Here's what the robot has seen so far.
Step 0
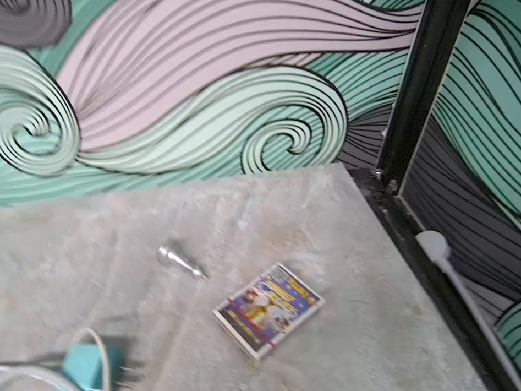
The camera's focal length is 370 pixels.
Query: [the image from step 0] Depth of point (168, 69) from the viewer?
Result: about 17.9 inches
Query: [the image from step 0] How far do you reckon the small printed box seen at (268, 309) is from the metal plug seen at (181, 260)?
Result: about 4.2 inches
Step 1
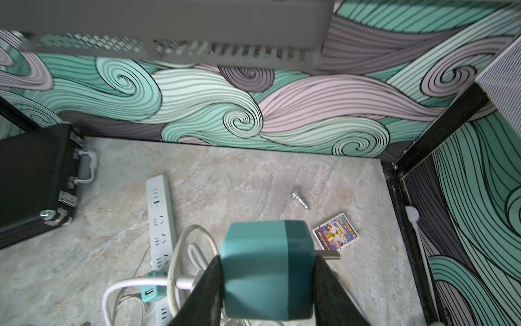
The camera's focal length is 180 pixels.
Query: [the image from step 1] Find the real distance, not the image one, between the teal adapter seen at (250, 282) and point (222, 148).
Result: about 19.8 inches
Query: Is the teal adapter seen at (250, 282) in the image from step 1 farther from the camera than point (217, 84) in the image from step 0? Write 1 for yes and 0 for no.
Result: 0
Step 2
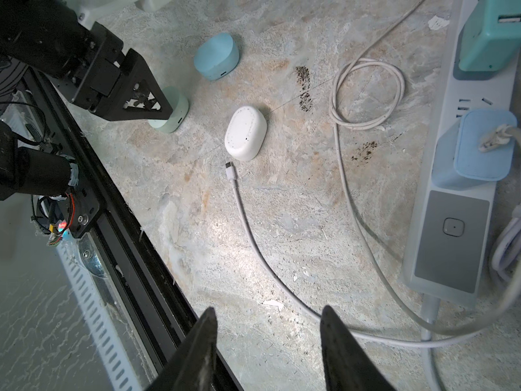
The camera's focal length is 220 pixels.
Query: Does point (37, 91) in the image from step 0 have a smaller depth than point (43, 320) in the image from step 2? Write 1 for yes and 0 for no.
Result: 0
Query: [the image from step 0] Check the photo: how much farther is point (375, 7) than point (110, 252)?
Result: about 2.9 inches
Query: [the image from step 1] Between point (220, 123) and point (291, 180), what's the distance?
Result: about 10.1 inches
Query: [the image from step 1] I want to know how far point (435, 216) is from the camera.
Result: about 16.2 inches
